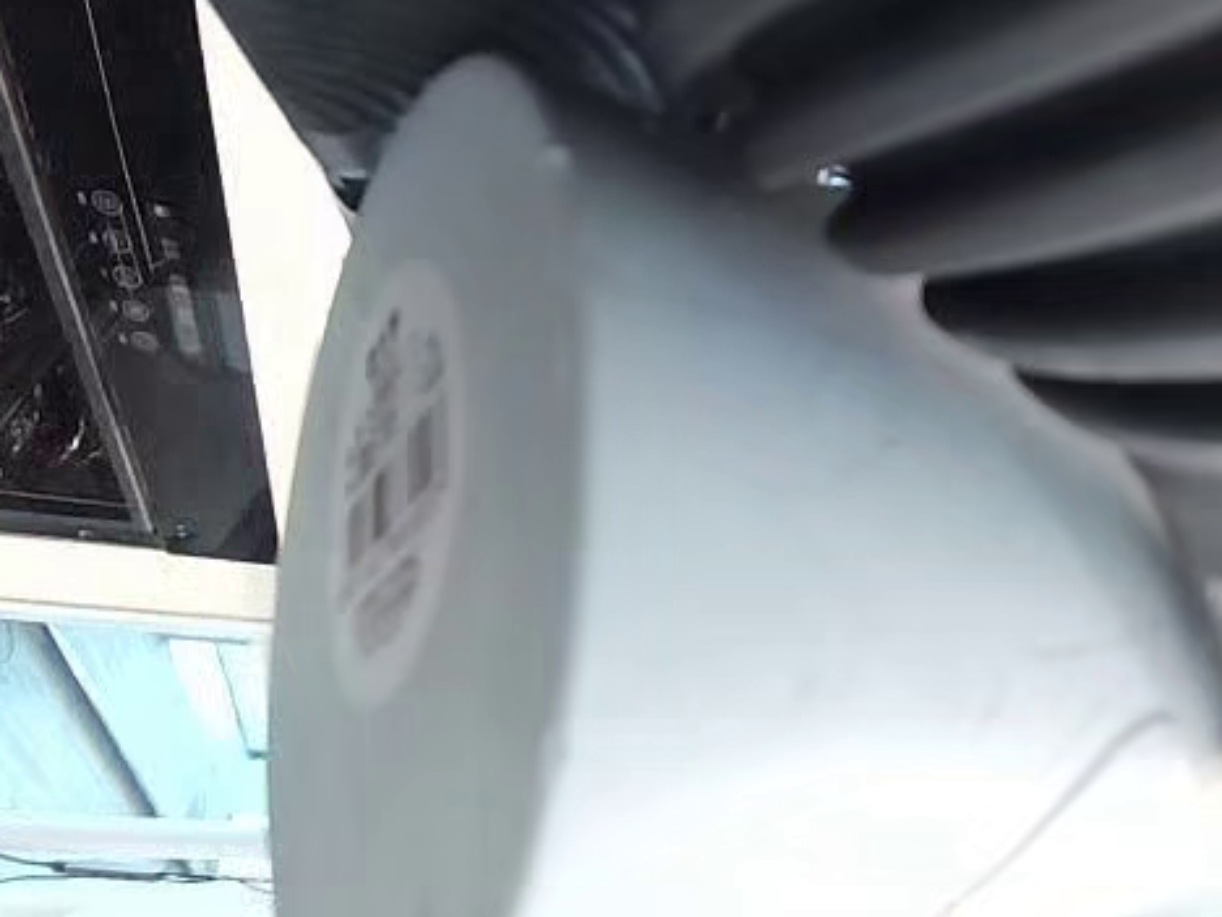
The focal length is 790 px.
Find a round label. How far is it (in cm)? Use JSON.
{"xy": [400, 427], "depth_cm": 7.6}
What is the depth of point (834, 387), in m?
0.064
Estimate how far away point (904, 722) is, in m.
0.063
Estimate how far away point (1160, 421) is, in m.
0.067
